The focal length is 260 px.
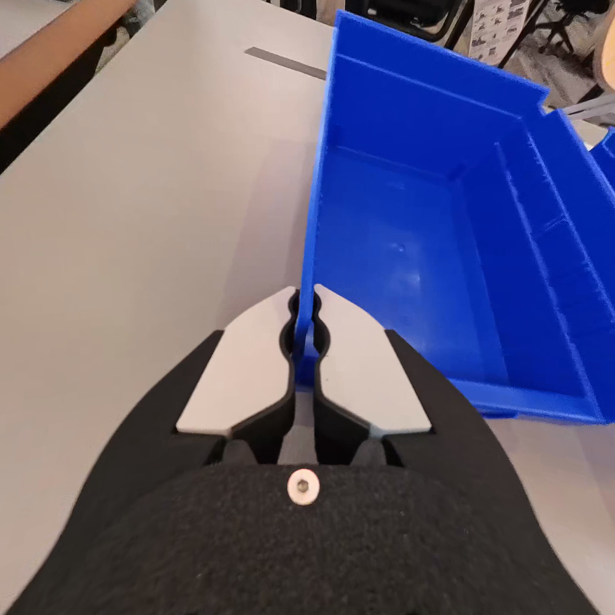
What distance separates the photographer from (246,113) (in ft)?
0.961

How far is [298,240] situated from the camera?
233mm

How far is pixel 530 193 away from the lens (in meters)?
0.231

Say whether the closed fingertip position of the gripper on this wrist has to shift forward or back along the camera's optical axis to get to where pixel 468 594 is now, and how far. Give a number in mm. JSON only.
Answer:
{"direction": "back", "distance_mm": 106}

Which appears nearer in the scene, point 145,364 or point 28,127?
point 145,364

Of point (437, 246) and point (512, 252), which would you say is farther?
point (437, 246)

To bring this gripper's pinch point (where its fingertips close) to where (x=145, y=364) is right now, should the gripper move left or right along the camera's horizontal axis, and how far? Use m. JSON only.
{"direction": "left", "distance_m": 0.102}

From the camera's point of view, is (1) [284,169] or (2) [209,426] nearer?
(2) [209,426]

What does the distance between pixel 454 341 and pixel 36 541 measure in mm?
285

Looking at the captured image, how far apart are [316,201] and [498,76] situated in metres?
0.255

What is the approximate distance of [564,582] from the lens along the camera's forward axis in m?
0.041

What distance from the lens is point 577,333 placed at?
0.584ft

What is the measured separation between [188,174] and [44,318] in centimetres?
16.0

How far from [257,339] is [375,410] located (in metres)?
0.045

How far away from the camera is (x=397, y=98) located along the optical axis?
0.258 metres

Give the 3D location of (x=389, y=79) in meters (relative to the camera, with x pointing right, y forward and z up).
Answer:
(0.078, 0.247, 0.218)

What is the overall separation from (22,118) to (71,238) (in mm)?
162

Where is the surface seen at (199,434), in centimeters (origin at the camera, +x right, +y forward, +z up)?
(-2.6, 6.2, -3.1)

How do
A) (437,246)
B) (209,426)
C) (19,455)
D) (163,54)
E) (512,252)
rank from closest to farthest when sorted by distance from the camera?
(209,426), (19,455), (512,252), (437,246), (163,54)

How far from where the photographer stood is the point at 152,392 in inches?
2.80

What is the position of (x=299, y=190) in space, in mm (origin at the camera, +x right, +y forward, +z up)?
(-8, 261, 118)

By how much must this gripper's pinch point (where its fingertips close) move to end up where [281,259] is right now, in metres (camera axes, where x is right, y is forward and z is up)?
(-0.022, 0.078, 0.031)

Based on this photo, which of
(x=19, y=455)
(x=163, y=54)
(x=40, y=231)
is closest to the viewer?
(x=19, y=455)

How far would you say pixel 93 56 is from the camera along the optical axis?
305 millimetres

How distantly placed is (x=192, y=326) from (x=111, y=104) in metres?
0.251

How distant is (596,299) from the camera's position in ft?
0.561

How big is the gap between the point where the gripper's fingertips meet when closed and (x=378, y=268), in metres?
0.119
